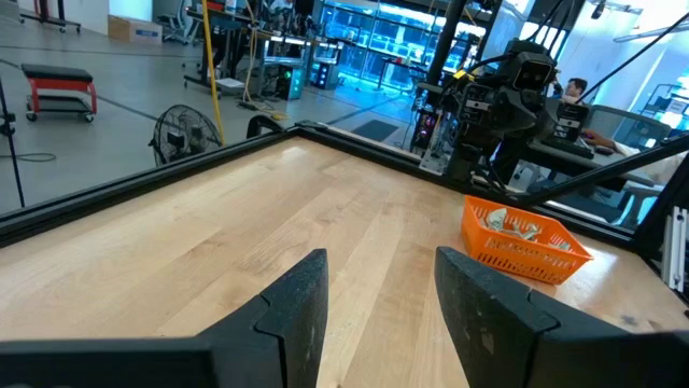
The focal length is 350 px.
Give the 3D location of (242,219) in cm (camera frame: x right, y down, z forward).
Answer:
(-12.7, 2.6, 42.5)

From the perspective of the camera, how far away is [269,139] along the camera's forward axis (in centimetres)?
67.7

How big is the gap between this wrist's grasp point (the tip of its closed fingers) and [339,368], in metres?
0.194

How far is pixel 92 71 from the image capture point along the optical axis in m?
3.846

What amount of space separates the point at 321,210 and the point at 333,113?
4.050 meters

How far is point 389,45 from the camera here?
4.441 meters

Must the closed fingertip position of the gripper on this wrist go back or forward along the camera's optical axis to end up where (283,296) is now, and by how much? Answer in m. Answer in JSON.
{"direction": "back", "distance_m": 0.037}

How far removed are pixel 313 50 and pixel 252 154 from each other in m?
4.441

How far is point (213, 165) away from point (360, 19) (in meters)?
4.482

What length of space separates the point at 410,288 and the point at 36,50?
17.996 feet

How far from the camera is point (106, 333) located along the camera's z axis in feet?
0.806

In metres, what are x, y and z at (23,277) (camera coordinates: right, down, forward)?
(-0.255, 0.063, 0.271)

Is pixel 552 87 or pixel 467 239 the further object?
pixel 552 87

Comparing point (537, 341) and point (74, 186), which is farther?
point (74, 186)

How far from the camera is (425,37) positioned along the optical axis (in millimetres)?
4283

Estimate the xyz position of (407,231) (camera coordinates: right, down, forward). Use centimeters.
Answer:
(8.7, 4.8, 50.4)

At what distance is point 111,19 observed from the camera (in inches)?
204.53

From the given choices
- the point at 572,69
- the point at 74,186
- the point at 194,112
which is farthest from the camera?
the point at 572,69

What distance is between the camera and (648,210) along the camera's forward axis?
2.116ft

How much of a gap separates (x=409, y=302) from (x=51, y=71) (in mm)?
3204

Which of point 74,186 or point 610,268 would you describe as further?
point 74,186

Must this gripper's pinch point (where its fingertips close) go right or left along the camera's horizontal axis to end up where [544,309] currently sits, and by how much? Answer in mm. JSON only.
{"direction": "right", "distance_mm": 27}

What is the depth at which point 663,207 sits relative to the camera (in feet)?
2.032

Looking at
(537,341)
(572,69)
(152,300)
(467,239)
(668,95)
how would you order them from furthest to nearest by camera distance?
(572,69), (668,95), (467,239), (152,300), (537,341)

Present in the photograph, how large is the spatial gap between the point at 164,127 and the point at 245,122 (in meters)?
2.031

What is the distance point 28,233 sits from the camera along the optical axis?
0.309 meters

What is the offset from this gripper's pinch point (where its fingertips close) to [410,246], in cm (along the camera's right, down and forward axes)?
(7.5, 4.6, 35.8)
